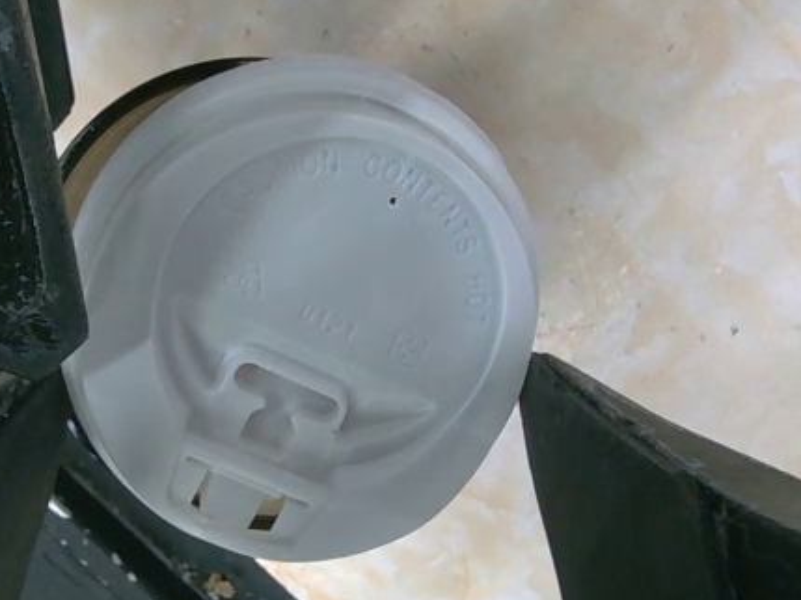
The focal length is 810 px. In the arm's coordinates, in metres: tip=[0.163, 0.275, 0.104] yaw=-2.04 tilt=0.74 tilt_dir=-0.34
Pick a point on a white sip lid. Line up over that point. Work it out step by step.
White sip lid: pixel (304, 224)
Going straight down, the gripper lands at: (292, 377)
Offset right in the image: about 0.004 m
Offset up in the image: about 0.030 m
Image right, in the arm's axes = (cos(yaw), sin(yaw)) = (cos(-2.04), sin(-2.04)) = (-0.452, -0.892)
Image up, in the arm's axes = (-sin(yaw), cos(yaw)) = (0.892, -0.452)
Move = offset right * image right + offset up * image up = 0.004 * (-0.452, -0.892) + 0.030 * (0.892, -0.452) = (0.025, -0.017) m
Target = tip + move = (0.163, 0.275) + (0.025, -0.017) = (0.188, 0.258) m
Length of the move = sqrt(0.025^2 + (-0.017)^2) = 0.030 m
Lined up already (within 0.02 m)? 0.030 >= 0.02, so no
